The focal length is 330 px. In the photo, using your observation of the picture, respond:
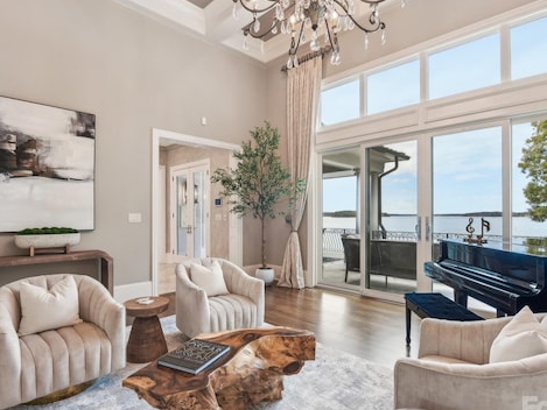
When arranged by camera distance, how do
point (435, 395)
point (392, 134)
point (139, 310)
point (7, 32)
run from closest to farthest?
1. point (435, 395)
2. point (139, 310)
3. point (7, 32)
4. point (392, 134)

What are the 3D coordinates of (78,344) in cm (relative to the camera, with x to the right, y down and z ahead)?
(-129, 93, 214)

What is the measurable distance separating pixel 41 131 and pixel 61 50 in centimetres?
103

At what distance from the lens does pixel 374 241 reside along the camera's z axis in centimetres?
499

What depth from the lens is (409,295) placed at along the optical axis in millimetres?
2874

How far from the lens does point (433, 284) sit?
4336 millimetres

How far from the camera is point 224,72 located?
574cm

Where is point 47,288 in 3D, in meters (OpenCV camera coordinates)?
(-1.76, 0.65, 2.52)

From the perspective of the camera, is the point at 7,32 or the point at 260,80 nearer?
the point at 7,32

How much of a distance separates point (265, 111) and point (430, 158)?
3260 mm

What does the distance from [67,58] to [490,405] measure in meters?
5.04

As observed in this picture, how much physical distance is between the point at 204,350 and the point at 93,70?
4033 mm

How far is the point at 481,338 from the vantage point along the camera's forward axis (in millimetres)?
1750

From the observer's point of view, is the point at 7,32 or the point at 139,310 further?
the point at 7,32

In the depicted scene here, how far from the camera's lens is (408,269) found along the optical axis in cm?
459

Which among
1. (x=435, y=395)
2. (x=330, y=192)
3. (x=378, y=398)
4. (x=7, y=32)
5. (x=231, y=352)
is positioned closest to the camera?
(x=435, y=395)

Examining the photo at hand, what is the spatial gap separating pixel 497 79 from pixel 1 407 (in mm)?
5305

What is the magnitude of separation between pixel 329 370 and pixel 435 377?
144 centimetres

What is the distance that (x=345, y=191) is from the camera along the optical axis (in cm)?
544

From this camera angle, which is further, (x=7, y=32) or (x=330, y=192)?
(x=330, y=192)

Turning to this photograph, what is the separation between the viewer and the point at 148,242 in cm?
470

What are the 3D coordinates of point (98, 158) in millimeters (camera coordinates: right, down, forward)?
(-2263, -590, 4261)

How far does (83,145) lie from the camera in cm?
411
